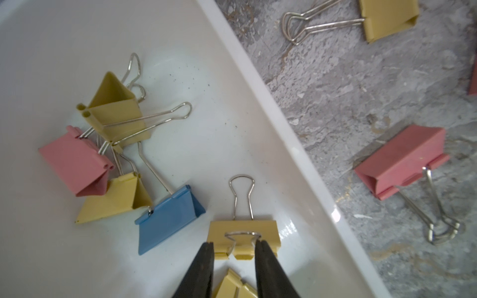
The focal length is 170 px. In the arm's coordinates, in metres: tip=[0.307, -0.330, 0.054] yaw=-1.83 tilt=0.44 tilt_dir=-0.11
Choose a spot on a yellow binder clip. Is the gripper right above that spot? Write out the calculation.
Yellow binder clip: pixel (229, 233)
Where the gripper would land: (237, 224)
Gap right in the image ≈ -0.005 m
Gap up in the image ≈ -0.004 m
Image right, in the arm's axes = (cos(yaw), sin(yaw)) = (cos(-1.83), sin(-1.83)) = (-0.256, -0.967)
Image up, in the arm's axes = (-sin(yaw), cos(yaw)) = (0.967, -0.256)
Move = gap right × image right + gap up × image up = -0.005 × (-0.256, -0.967) + (-0.004) × (0.967, -0.256) = (-0.003, 0.006) m
Goal = tip + move = (0.307, -0.330) + (-0.003, 0.006) = (0.304, -0.324) m
Length of the move = √((-0.003)² + 0.006²) = 0.007 m
Lined up (within 0.02 m)? 0.007 < 0.02, so yes
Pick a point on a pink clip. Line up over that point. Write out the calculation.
Pink clip: pixel (82, 168)
Where the gripper would land: (237, 224)
Gap right in the image ≈ -0.103 m
Gap up in the image ≈ 0.041 m
Image right, in the arm's axes = (cos(yaw), sin(yaw)) = (cos(-1.83), sin(-1.83)) = (-0.256, -0.967)
Image up, in the arm's axes = (-sin(yaw), cos(yaw)) = (0.967, -0.256)
Move = gap right × image right + gap up × image up = -0.103 × (-0.256, -0.967) + 0.041 × (0.967, -0.256) = (0.066, 0.089) m
Goal = tip + move = (0.307, -0.330) + (0.066, 0.089) = (0.373, -0.241) m
Length of the move = √(0.066² + 0.089²) = 0.111 m
Lined up to begin with (within 0.02 m)? 0.111 ≥ 0.02, so no
